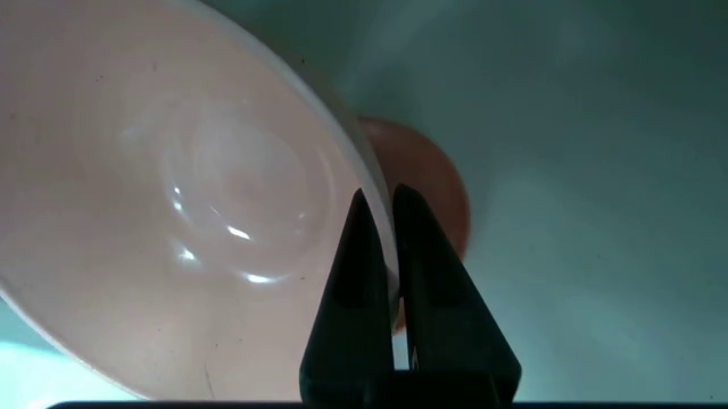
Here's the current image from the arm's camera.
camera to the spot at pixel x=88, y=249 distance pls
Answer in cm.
Around 15.6 cm.
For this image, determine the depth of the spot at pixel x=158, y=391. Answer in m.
Around 0.148 m.
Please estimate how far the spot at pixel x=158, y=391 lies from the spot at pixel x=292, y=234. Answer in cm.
Around 8.2 cm.
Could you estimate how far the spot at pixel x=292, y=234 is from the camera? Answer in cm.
Around 16.3 cm.
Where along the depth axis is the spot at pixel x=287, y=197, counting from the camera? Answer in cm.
Around 15.8 cm.
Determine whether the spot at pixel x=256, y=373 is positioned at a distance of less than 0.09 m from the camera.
No.
